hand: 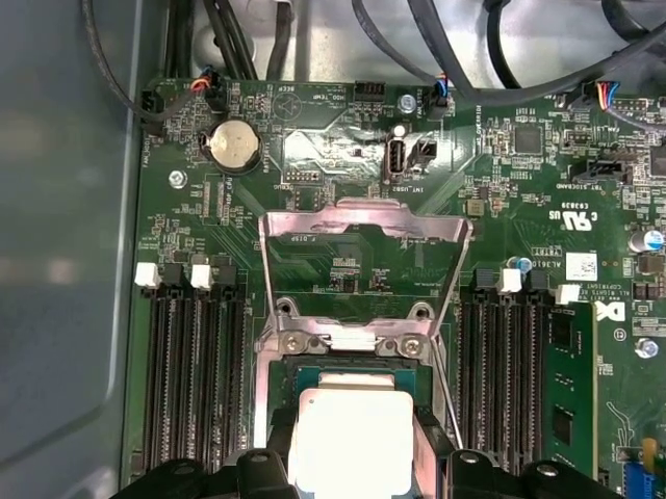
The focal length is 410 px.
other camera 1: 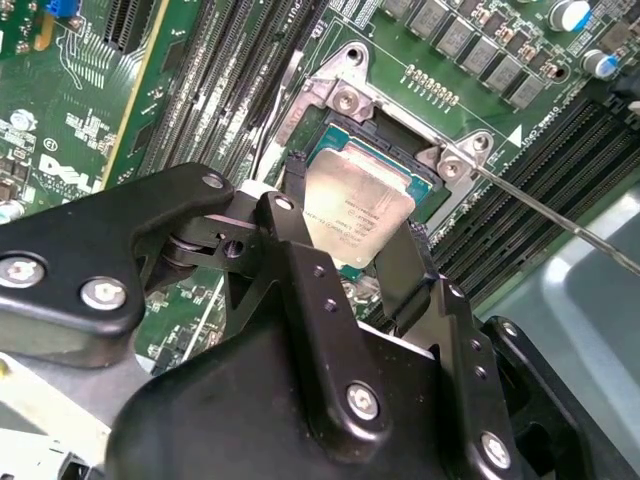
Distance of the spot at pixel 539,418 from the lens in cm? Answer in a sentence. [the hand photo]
The z-distance from the camera to the spot at pixel 539,418 is 16 cm.
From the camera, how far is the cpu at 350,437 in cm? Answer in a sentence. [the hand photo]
The depth of the cpu at 350,437 is 15 cm.
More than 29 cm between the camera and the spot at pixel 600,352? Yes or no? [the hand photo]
No.
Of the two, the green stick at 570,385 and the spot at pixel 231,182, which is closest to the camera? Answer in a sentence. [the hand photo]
Depth-wise, of the green stick at 570,385 and the spot at pixel 231,182, the nearer is the green stick at 570,385.
